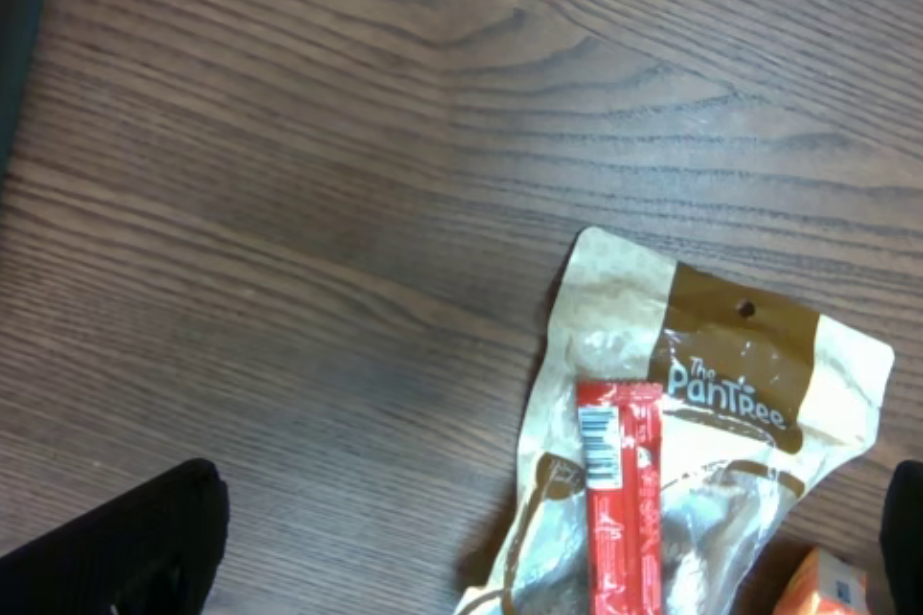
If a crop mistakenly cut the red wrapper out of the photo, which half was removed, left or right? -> Right
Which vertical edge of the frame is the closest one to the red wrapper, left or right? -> Right
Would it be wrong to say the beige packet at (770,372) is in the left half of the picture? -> Yes
